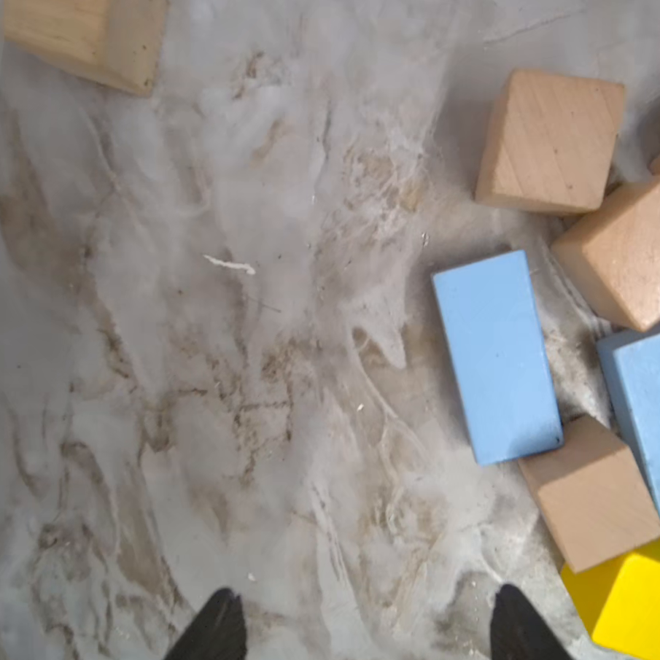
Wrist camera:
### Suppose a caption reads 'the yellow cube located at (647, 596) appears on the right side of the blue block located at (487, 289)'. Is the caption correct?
yes

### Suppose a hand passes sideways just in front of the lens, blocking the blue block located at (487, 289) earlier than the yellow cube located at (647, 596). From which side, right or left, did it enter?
left

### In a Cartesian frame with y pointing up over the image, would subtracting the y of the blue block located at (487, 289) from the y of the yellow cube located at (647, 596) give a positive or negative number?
negative

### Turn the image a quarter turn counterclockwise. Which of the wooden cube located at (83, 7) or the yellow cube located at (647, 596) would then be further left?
the wooden cube

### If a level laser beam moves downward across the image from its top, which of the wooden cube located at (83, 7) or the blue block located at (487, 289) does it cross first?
the wooden cube

